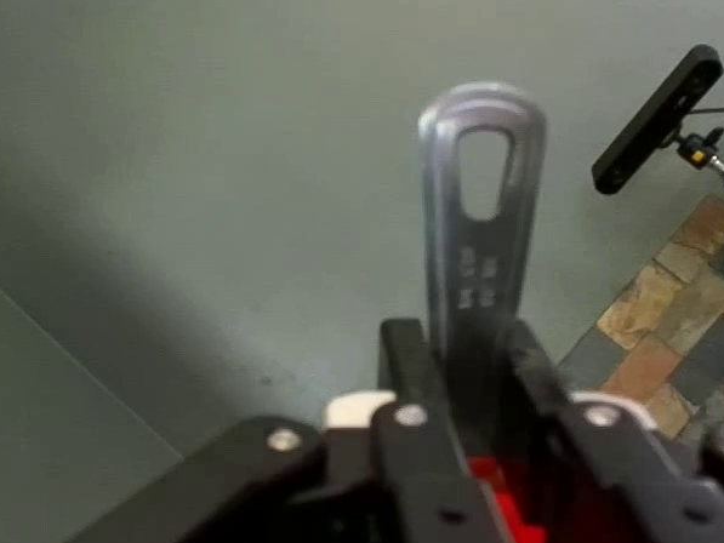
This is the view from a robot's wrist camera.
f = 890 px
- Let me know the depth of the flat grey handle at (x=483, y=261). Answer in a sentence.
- The flat grey handle at (x=483, y=261) sits 15.7 centimetres from the camera.
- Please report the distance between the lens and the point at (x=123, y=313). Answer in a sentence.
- In this image, the depth of the point at (x=123, y=313) is roughly 107.7 centimetres.
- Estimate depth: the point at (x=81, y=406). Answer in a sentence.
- The point at (x=81, y=406) sits 96.0 centimetres from the camera.
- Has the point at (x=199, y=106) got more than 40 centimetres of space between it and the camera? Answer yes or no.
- Yes.
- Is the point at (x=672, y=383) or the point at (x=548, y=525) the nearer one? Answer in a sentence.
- Depth-wise, of the point at (x=672, y=383) and the point at (x=548, y=525), the nearer is the point at (x=548, y=525).
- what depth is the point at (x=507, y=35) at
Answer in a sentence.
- Relative to the camera, the point at (x=507, y=35) sits at a depth of 103.5 centimetres.
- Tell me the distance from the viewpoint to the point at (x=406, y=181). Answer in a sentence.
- The point at (x=406, y=181) is at a depth of 105.0 centimetres.
